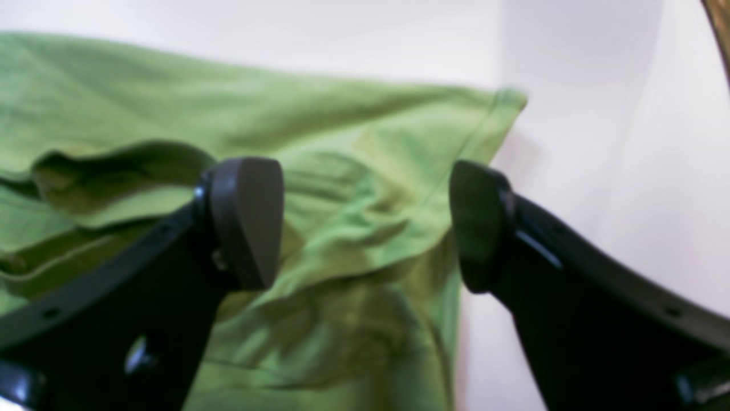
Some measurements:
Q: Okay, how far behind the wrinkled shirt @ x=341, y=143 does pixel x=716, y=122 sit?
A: About 1.9 in
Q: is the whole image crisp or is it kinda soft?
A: It's soft and a bit blurry overall.
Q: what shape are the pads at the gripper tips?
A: rounded, roughly oval
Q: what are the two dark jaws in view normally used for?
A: They're for gripping and holding objects.
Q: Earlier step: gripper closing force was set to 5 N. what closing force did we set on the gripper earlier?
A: The gripper closing force was set to 5 N.
